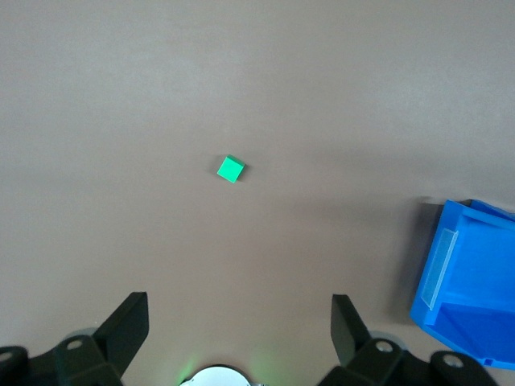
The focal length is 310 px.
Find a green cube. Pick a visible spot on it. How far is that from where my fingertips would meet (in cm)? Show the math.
Where the fingertips would meet: at (240, 314), depth ≈ 16.4 cm
Green cube: at (230, 169), depth ≈ 55.4 cm
Ahead = object depth − fingertip depth = 55.4 − 16.4 = 39.0 cm
Right of the fingertips ≈ -4.2 cm
Down from the fingertips ≈ -11.0 cm
Straight-line distance = √(ahead² + right² + down²) = √(39.0² + (-4.2)² + (-11.0)²) = 40.7 cm
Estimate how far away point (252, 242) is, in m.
0.61
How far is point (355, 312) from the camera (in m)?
0.13
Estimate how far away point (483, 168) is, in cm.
55.7
